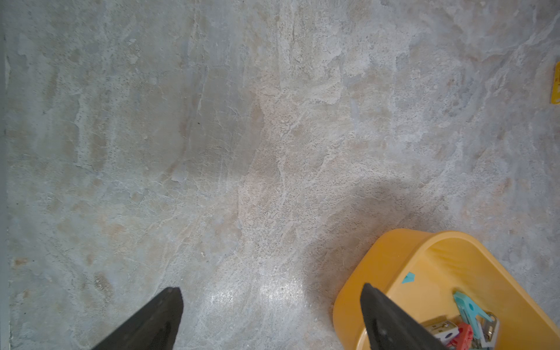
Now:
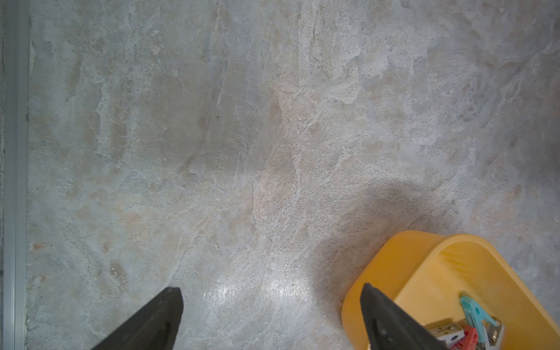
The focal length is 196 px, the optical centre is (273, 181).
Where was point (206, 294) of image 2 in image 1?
[193, 302]
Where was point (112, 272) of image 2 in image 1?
[96, 285]
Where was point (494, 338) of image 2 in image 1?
[490, 333]
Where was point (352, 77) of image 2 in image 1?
[334, 77]
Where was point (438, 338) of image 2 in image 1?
[435, 336]
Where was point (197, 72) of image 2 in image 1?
[176, 79]
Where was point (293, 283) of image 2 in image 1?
[282, 288]
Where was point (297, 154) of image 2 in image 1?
[282, 157]
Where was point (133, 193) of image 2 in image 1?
[115, 204]
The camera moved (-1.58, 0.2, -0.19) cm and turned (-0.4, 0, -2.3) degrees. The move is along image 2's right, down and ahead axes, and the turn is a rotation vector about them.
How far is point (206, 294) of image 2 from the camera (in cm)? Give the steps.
Same point in image 1: (193, 302)
Lens distortion: small, but non-square pixels can throw off triangulation
Depth ~ 19.7 cm
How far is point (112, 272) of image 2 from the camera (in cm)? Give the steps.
Same point in image 1: (96, 285)
Lens distortion: small, but non-square pixels can throw off triangulation
Depth ~ 18.3 cm
